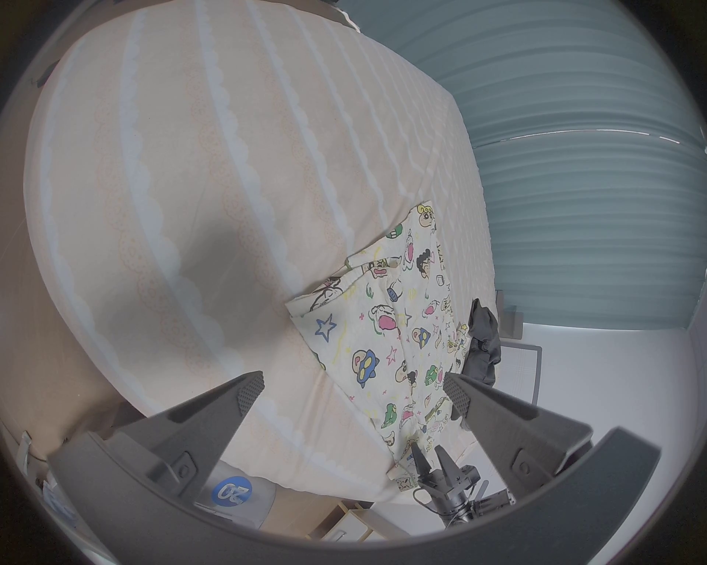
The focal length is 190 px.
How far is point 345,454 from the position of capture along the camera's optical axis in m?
0.209

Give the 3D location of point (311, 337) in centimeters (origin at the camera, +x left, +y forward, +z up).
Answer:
(3.6, 16.0, -4.7)

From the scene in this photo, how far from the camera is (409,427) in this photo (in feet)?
1.027

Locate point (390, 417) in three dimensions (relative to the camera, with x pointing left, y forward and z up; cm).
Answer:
(-5.9, 25.7, -21.1)

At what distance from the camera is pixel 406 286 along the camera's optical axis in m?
0.291

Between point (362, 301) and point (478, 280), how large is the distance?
774 millimetres

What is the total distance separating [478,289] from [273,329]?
0.851 meters

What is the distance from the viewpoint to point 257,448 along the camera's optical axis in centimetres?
13.3

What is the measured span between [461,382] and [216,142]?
0.224 metres

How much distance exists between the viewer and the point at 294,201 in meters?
0.160

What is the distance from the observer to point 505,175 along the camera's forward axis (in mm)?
993

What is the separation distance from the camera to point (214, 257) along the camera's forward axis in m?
0.116

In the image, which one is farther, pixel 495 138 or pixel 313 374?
pixel 495 138

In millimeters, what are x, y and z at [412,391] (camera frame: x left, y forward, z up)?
(-108, 308, -197)

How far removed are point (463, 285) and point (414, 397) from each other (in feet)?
1.304

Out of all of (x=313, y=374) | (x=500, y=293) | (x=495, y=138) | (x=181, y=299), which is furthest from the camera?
(x=500, y=293)

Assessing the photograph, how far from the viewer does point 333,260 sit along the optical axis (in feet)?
0.632

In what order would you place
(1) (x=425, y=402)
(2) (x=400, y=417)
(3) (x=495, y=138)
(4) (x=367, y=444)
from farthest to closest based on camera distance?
(3) (x=495, y=138), (1) (x=425, y=402), (2) (x=400, y=417), (4) (x=367, y=444)

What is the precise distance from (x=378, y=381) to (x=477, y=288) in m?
0.699

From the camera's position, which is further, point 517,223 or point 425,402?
point 517,223

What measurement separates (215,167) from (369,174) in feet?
0.602

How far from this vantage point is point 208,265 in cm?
11.4

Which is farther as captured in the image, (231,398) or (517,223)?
(517,223)
